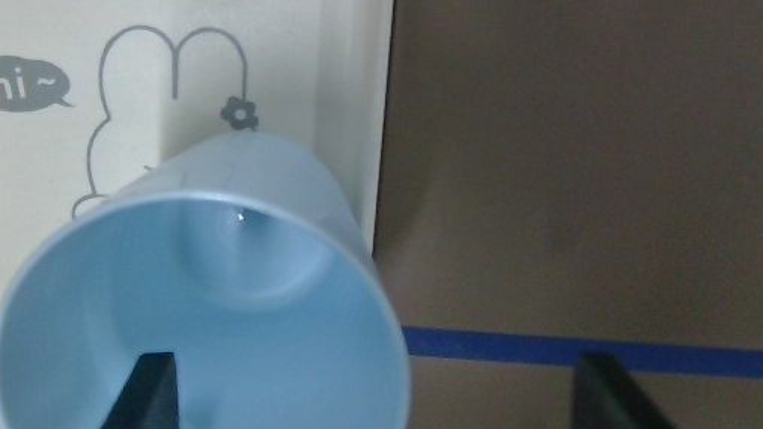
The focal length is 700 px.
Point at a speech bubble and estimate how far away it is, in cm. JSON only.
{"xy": [12, 83], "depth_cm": 19.9}
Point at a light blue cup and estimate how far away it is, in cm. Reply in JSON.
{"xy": [229, 261], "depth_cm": 20.8}
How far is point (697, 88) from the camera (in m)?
0.20
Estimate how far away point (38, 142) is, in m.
0.20
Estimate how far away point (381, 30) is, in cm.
19.1
